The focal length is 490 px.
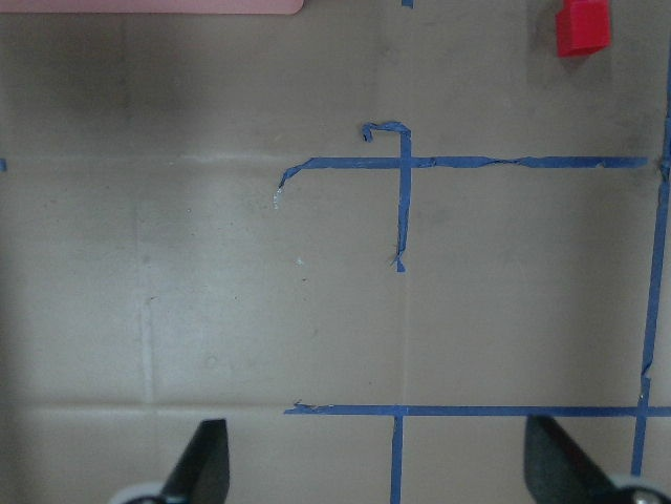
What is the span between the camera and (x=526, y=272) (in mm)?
461

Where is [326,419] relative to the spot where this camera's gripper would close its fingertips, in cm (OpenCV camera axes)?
(-2.3, 11.0, 32.8)

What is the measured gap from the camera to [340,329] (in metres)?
0.474

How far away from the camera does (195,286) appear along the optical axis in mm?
470

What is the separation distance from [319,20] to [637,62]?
0.938 ft

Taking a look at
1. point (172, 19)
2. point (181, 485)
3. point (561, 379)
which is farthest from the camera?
point (561, 379)

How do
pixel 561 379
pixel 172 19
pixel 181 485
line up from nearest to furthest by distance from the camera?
pixel 181 485 < pixel 172 19 < pixel 561 379

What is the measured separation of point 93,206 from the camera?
0.460m

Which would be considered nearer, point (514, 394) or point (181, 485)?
point (181, 485)

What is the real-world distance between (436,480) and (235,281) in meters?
0.286

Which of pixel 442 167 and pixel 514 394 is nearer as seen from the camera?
pixel 442 167

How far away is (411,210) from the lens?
455 mm

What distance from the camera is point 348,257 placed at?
46.3 centimetres

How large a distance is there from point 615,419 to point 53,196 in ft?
1.925

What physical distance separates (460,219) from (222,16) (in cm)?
28.2

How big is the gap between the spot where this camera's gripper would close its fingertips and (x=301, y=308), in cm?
31.5

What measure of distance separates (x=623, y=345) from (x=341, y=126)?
34.2 centimetres

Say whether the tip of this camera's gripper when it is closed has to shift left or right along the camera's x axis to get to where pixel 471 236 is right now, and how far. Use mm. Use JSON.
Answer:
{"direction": "right", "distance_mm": 114}

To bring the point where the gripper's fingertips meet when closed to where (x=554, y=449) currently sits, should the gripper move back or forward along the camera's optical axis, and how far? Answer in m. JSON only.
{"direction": "back", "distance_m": 0.036}

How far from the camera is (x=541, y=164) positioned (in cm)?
44.6

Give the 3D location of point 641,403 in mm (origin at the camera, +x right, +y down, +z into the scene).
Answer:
(300, 150, 479)

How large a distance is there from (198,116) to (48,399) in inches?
12.71

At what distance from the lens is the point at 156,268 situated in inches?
18.44

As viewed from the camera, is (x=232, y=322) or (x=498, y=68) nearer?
(x=498, y=68)

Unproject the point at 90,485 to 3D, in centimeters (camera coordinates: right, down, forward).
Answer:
(-25.7, 24.3, 50.6)

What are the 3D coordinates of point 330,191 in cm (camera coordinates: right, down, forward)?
(-0.6, -5.6, 45.4)

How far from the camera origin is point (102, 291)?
0.473m
